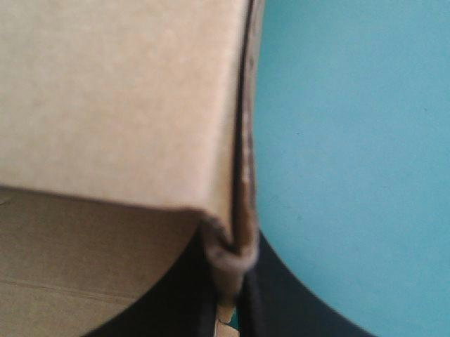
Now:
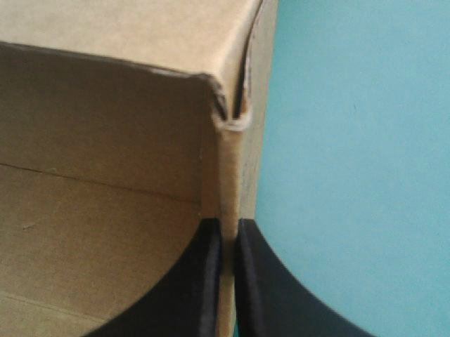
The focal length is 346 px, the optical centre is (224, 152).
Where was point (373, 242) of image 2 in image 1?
[442, 273]
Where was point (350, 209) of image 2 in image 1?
[412, 230]
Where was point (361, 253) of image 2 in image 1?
[426, 287]
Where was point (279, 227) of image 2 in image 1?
[321, 253]
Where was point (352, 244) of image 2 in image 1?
[415, 276]
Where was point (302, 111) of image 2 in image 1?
[349, 102]
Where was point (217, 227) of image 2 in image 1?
on the gripper
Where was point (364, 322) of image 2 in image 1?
out of view
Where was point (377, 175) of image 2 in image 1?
[448, 185]
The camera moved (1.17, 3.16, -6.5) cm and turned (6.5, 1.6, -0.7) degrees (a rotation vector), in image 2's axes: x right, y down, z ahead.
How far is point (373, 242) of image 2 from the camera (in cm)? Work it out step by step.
In image 1: (442, 273)
Lens distortion: small
Corrected for the turn = (442, 273) rotated by (-6.5, -1.6, 0.7) degrees = (437, 319)
Disparity in y = 319 - 242 = 77 px
Pixels from centre = 319 - 152 = 167 px
Depth = (focal length * move down - pixels from centre * move ahead) / disparity = (346 * 3.16 - 167 * (-6.5)) / 77 = (1093.36 - (-1085.5)) / 77 = 2178.86 / 77 = 28.3 cm
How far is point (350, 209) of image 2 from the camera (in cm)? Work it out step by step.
In image 1: (412, 230)
Lens distortion: small
Corrected for the turn = (412, 230) rotated by (-6.5, -1.6, 0.7) degrees = (404, 273)
Disparity in y = 273 - 209 = 64 px
Pixels from centre = 273 - 152 = 121 px
Depth = (focal length * move down - pixels from centre * move ahead) / disparity = (346 * 3.16 - 121 * (-6.5)) / 64 = (1093.36 - (-786.5)) / 64 = 1879.86 / 64 = 29.4 cm
